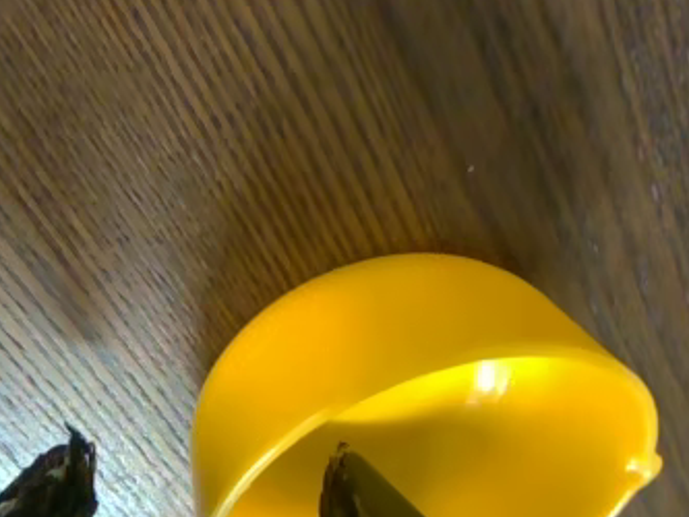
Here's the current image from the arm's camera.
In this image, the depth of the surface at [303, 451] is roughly 4.7 inches.
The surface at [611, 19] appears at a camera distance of 4.4 inches.
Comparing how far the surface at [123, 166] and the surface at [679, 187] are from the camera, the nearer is the surface at [123, 166].
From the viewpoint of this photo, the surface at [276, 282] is 4.3 inches away.
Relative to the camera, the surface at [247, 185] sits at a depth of 4.0 inches.
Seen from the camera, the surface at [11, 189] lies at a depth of 3.5 inches.
